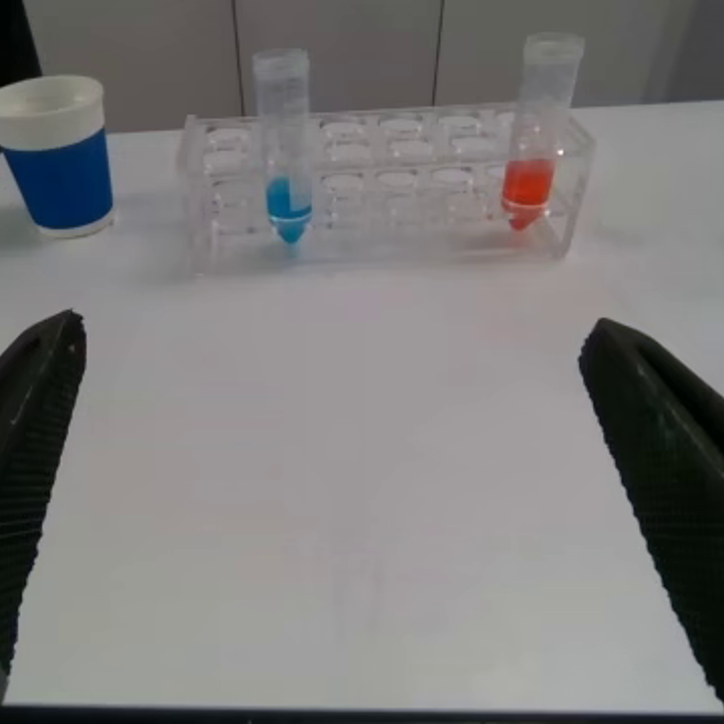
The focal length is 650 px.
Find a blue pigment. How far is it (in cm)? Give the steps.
Pixel: (290, 220)
Edge pixels: (268, 189), (303, 230)
Apparent size = √((303 - 268)² + (230 - 189)²) = 54 px
Actual size ≈ 3.3 cm
Depth = focal length · actual size / apparent size = 650 · 3.3 / 54 = 39.7 cm
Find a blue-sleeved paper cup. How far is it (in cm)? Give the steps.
Pixel: (63, 200)
Edge pixels: (39, 79), (54, 235)
Apparent size = √((54 - 39)² + (235 - 79)²) = 157 px
Actual size ≈ 10.6 cm
Depth = focal length · actual size / apparent size = 650 · 10.6 / 157 = 43.9 cm
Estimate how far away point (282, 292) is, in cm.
39.8
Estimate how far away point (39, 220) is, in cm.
45.5
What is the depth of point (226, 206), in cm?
41.2
